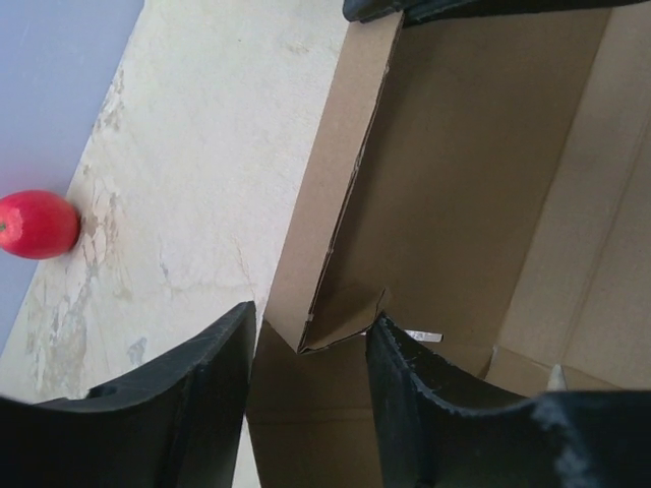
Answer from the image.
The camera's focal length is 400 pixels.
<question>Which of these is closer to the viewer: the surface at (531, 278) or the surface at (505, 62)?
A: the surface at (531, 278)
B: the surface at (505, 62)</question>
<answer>B: the surface at (505, 62)</answer>
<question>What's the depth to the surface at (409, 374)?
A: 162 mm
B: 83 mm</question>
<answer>B: 83 mm</answer>
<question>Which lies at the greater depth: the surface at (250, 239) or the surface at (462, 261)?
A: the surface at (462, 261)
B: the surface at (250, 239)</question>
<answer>B: the surface at (250, 239)</answer>
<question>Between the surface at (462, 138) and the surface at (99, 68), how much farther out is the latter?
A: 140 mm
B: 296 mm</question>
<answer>B: 296 mm</answer>
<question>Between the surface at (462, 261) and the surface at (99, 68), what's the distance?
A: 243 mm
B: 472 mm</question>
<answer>B: 472 mm</answer>
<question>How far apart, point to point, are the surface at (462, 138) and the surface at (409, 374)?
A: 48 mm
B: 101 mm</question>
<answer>B: 101 mm</answer>
